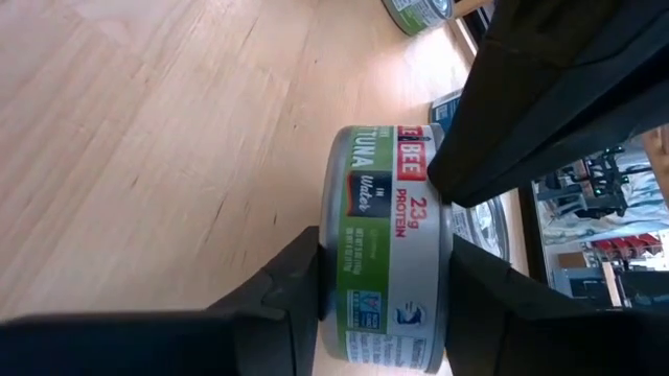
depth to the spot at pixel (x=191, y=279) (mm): 100
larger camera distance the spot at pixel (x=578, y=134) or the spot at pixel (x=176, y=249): spot at pixel (x=176, y=249)
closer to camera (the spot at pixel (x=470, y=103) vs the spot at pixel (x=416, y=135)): spot at pixel (x=470, y=103)
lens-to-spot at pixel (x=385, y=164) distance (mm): 91
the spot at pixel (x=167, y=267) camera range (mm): 95
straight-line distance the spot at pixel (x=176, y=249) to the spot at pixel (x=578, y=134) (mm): 106
